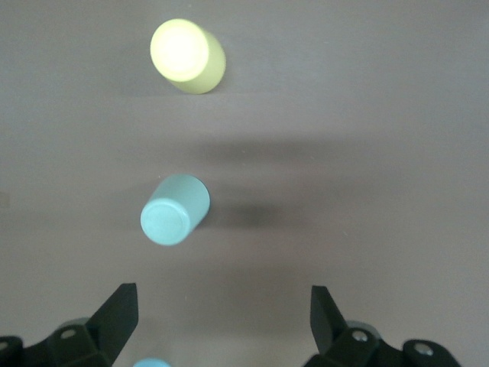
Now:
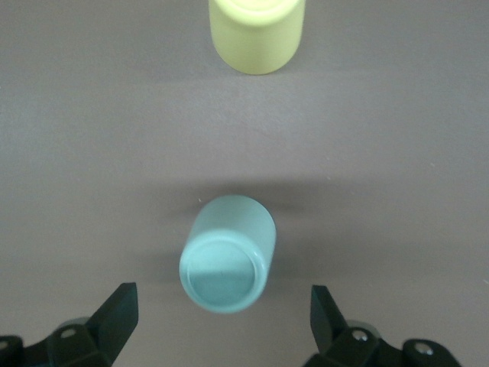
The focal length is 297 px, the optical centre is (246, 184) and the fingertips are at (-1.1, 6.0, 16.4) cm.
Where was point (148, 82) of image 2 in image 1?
[122, 96]
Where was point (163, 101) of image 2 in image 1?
[133, 109]
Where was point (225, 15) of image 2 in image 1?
[162, 74]
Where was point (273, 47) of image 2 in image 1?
[199, 85]
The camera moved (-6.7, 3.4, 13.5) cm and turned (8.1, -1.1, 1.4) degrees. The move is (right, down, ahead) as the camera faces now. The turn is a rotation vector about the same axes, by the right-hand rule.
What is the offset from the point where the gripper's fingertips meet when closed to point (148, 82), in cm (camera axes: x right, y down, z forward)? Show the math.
Match in image 1: (122, 96)
Lens distortion: small
Corrected for the turn = (122, 96) rotated by (-8.1, 1.1, -1.4) degrees = (131, 143)
Shift in y = 143 - 82 = 61 px
Pixels from centre = 143 - 184 = -41 px
Depth = (focal length · move down - pixels from centre · move ahead) / shift = (297 · 3.4 - (-41) · 13.5) / 61 = (1009.8 - (-553.5)) / 61 = 1563.3 / 61 = 25.6 cm
Right of the camera = (x - centre x) · depth / focal length = (148 - 246) · 25.6 / 297 = -8.4 cm
Down from the camera = (y - centre y) · depth / focal length = (82 - 184) · 25.6 / 297 = -8.8 cm
Offset = (right, down, depth) - fingertips = (-8.4, -8.8, 25.6) - (-1.1, 6.0, 16.4) = (-7.3, -14.8, 9.2) cm
Would the fingertips close on that exact spot? no
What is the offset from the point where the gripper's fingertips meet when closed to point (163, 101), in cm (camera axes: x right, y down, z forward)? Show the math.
Match in image 1: (133, 109)
Lens distortion: small
Corrected for the turn = (133, 109) rotated by (-8.1, 1.1, -1.4) degrees = (141, 155)
Shift in y = 155 - 101 = 54 px
Pixels from centre = 155 - 184 = -29 px
Depth = (focal length · move down - pixels from centre · move ahead) / shift = (297 · 3.4 - (-29) · 13.5) / 54 = (1009.8 - (-391.5)) / 54 = 1401.3 / 54 = 25.9 cm
Right of the camera = (x - centre x) · depth / focal length = (163 - 246) · 25.9 / 297 = -7.2 cm
Down from the camera = (y - centre y) · depth / focal length = (101 - 184) · 25.9 / 297 = -7.2 cm
Offset = (right, down, depth) - fingertips = (-7.2, -7.2, 25.9) - (-1.1, 6.0, 16.4) = (-6.1, -13.2, 9.5) cm
Would the fingertips close on that exact spot? no
